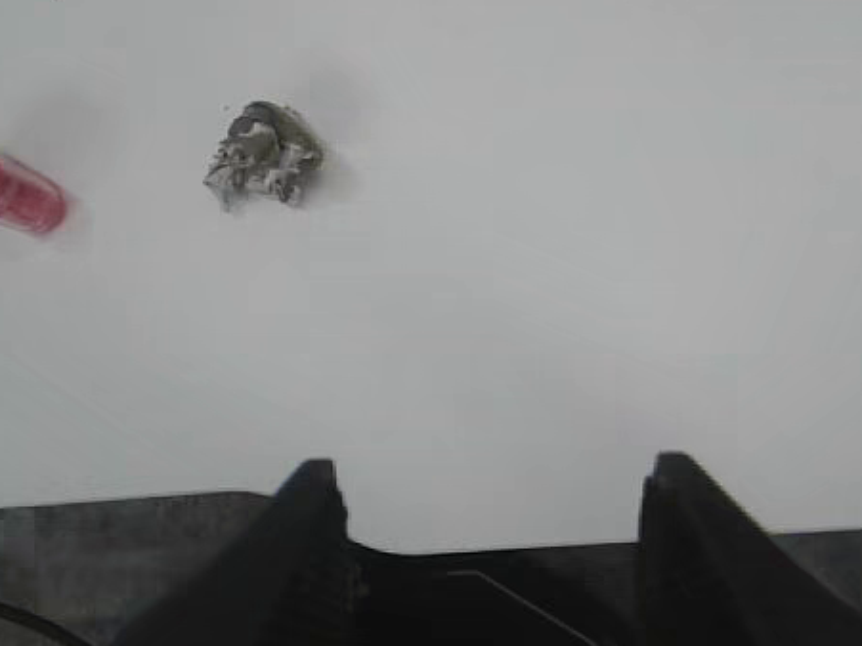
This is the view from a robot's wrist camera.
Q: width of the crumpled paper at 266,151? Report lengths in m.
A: I'd estimate 0.034 meters.
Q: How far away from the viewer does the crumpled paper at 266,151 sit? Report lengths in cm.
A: Depth: 31.0 centimeters.
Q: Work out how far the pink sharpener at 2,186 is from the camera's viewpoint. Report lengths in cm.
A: It's 31.4 centimeters away.
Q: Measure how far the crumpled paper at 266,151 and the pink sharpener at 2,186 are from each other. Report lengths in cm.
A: They're about 8.9 centimeters apart.
